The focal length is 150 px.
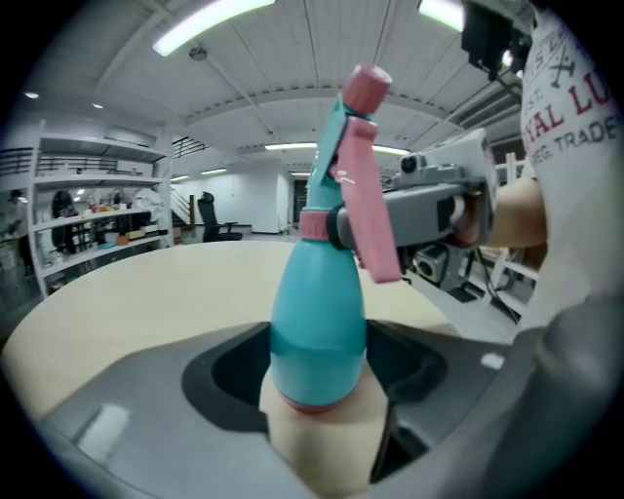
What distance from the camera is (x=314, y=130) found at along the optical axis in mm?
2925

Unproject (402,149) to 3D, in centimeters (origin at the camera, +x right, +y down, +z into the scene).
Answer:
(200.1, -229.7, 269.6)

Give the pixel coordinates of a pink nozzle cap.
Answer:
(366, 88)

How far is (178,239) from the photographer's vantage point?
2.597 meters

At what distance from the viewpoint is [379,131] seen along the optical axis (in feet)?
8.691

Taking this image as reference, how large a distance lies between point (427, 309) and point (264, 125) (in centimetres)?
399.0

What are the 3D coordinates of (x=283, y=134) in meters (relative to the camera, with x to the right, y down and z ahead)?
(-0.785, -2.908, 3.095)

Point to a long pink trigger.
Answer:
[370, 214]

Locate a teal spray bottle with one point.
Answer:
[316,322]

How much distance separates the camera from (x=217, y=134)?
8.799ft

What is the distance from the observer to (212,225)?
6.511ft

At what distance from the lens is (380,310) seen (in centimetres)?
23.6

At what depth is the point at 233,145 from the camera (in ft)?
11.339

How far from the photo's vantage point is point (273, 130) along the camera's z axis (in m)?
2.777
